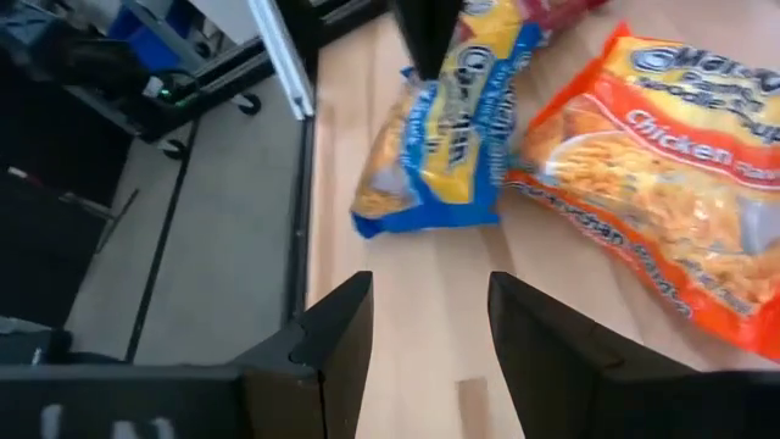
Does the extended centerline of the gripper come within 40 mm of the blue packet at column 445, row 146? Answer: yes
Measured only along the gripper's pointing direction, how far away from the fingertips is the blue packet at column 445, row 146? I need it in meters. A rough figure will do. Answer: 0.12 m along the approach axis.
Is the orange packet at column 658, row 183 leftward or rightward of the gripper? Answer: Right for the orange packet at column 658, row 183.
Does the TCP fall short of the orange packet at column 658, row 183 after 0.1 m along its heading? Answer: no
